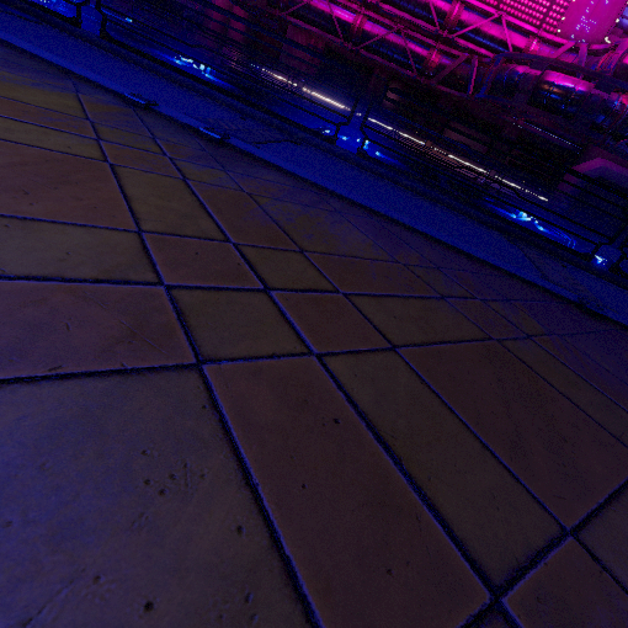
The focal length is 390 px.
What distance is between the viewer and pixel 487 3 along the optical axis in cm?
2326

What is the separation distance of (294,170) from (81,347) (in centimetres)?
333

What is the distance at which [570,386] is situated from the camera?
212 cm

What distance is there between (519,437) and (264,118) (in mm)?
7291

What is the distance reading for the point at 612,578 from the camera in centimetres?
109

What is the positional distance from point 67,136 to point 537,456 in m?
3.05

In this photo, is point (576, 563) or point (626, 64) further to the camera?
point (626, 64)

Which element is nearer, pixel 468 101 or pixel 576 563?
pixel 576 563

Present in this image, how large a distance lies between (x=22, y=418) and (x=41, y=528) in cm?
27

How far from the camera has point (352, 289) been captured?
2128mm

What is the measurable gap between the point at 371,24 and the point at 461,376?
1132 inches

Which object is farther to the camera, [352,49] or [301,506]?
[352,49]

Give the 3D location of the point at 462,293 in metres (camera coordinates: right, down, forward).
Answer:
(1.08, -0.15, 2.79)

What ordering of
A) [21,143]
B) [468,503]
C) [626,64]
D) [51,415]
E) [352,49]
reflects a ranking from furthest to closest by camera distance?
[352,49] > [626,64] > [21,143] > [468,503] > [51,415]

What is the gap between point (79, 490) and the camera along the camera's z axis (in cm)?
81

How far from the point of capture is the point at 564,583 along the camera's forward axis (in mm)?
1021

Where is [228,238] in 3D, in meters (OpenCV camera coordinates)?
(-0.44, -0.40, 2.10)

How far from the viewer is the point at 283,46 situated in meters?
29.7

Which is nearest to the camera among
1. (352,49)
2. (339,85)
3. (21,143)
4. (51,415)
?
(51,415)

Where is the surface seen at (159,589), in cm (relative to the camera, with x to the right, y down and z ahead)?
(-27, 49, 72)

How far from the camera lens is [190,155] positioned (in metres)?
3.17

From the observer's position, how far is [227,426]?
1.07 m

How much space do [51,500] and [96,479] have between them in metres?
0.08
